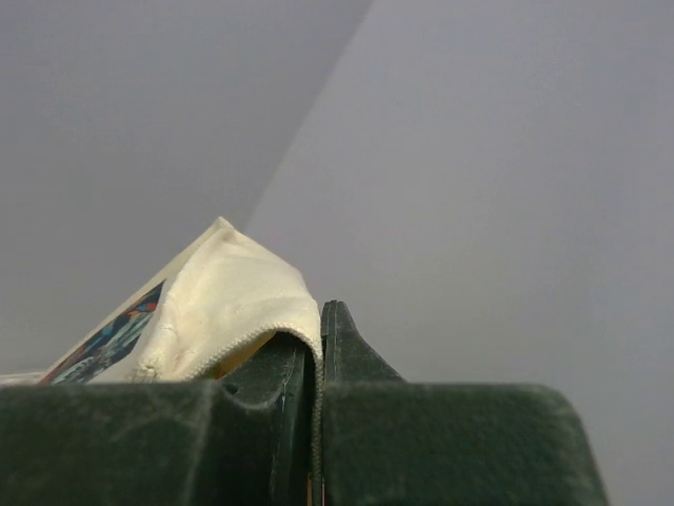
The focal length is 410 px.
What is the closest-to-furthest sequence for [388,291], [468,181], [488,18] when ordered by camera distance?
1. [488,18]
2. [468,181]
3. [388,291]

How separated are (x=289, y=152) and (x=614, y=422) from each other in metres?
0.61

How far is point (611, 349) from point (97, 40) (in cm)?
73.3

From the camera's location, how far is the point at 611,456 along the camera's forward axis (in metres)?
0.64

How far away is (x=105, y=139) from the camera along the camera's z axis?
0.46 m

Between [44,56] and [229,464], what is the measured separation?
532 mm

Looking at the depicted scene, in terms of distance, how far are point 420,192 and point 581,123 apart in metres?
0.19

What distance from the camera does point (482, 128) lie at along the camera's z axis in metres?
0.47

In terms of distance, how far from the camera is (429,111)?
18.45 inches

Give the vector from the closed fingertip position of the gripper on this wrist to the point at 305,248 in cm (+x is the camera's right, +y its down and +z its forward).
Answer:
(-3.8, -2.9, 39.5)

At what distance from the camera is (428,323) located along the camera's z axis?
567 millimetres

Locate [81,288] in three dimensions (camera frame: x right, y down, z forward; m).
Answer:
(-0.359, 0.046, 0.570)

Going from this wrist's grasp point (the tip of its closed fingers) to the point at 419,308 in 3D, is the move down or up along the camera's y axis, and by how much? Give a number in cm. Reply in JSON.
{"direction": "down", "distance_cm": 5.2}

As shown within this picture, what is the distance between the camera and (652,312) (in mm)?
539

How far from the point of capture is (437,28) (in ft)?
1.44

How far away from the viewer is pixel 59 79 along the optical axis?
431 mm

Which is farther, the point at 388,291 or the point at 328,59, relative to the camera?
the point at 388,291

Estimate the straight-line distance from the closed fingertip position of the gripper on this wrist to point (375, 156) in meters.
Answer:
0.37

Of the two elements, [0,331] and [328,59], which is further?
[0,331]

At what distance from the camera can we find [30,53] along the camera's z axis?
0.42m

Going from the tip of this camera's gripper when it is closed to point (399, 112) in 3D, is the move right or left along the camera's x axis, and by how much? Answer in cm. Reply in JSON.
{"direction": "right", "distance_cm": 7.4}

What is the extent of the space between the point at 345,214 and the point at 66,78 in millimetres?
338

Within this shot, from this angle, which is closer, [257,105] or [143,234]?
[257,105]

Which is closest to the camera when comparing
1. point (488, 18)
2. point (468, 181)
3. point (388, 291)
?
point (488, 18)

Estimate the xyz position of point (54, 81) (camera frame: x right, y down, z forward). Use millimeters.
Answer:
(-302, -183, 431)

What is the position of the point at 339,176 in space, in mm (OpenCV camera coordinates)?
(0, -96, 504)

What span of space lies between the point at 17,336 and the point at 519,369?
0.71m
